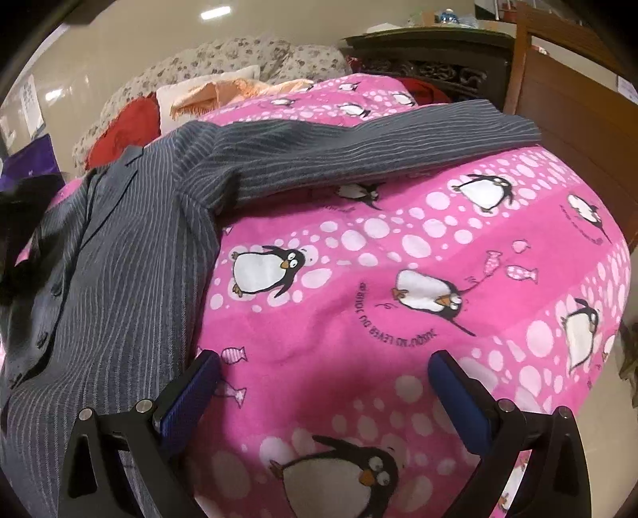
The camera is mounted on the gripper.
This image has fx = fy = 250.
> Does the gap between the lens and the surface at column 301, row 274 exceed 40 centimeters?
no
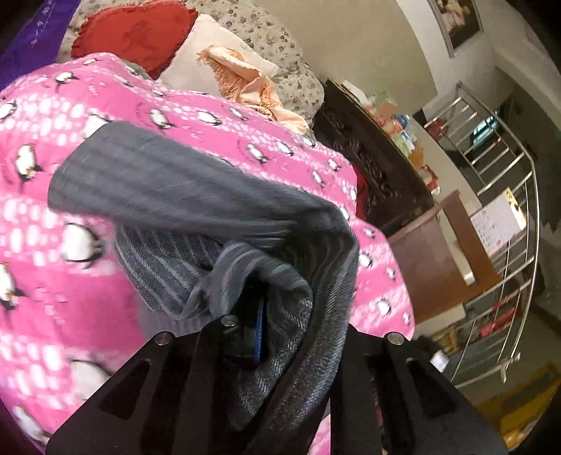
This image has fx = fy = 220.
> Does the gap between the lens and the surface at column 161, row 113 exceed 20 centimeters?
yes
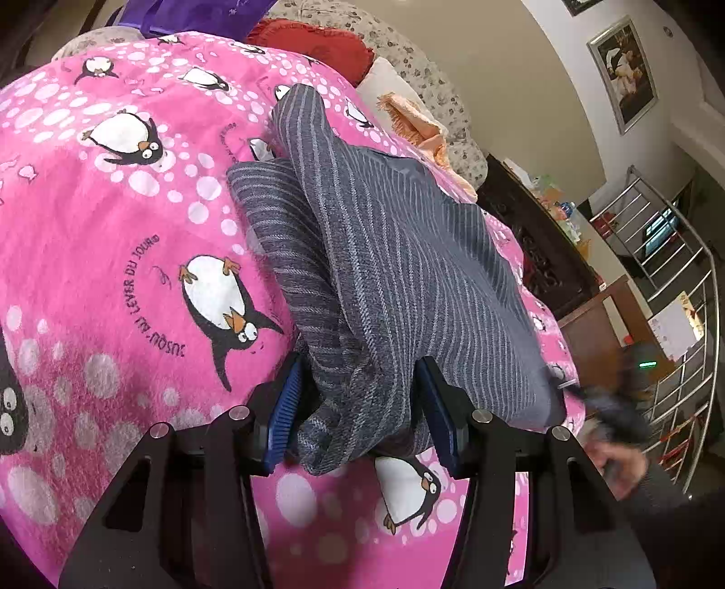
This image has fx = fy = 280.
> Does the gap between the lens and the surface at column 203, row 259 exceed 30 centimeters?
no
